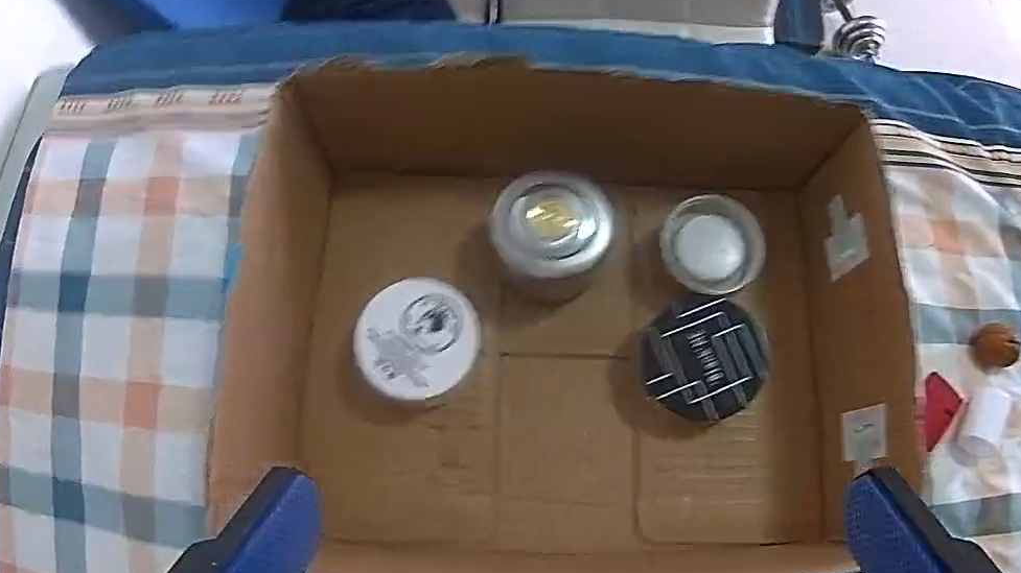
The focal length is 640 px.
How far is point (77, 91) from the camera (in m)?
0.406
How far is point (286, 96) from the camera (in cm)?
31.5
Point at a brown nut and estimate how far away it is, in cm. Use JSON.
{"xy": [997, 345], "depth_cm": 40.5}
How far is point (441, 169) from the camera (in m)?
0.407
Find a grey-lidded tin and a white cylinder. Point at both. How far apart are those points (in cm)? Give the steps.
Grey-lidded tin: pixel (713, 244), depth ≈ 38.8 cm
White cylinder: pixel (984, 422), depth ≈ 38.1 cm
Gap in the image plane ≈ 23.7 cm
Depth gap = 38.8 - 38.1 = 0.7 cm
Distance = √(gap in the image plane² + depth gap²) = √(23.7² + 0.7²) = 23.7 cm
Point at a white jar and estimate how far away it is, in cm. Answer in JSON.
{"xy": [417, 340], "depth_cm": 33.7}
